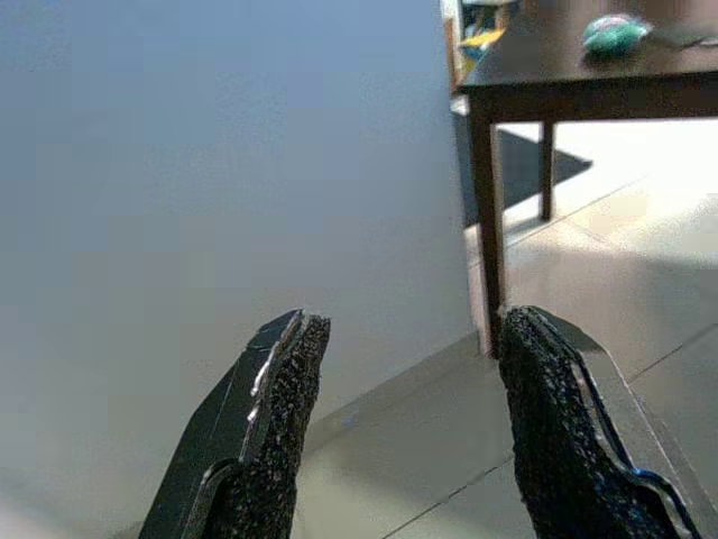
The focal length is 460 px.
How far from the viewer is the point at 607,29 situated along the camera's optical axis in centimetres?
63.4

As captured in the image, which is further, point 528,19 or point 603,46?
point 528,19

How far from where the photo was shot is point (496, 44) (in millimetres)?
830

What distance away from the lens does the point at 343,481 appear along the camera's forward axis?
0.905m

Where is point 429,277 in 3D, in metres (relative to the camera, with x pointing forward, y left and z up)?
(0.912, -0.129, -0.016)

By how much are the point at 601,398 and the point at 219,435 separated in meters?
0.059

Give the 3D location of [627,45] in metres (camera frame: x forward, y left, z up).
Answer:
(0.646, -0.375, 0.320)

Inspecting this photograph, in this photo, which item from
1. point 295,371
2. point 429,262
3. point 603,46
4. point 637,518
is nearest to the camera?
point 637,518

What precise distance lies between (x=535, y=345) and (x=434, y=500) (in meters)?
0.864

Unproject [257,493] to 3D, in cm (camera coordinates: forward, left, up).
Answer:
(6.7, 1.6, -3.3)

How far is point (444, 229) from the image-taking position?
87.9cm

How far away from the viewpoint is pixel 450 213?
87.0 cm

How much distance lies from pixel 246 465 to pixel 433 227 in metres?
0.821

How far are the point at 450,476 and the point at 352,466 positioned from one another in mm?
197

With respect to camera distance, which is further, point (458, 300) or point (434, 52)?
point (458, 300)

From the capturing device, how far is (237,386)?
0.078m

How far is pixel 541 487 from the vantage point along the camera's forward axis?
80mm

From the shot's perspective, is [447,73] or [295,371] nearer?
[295,371]

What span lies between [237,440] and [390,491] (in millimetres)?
898

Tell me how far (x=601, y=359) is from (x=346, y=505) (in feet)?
2.967

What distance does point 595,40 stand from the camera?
65.0 centimetres

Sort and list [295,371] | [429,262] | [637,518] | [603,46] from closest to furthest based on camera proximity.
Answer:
[637,518]
[295,371]
[603,46]
[429,262]

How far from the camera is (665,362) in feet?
3.106
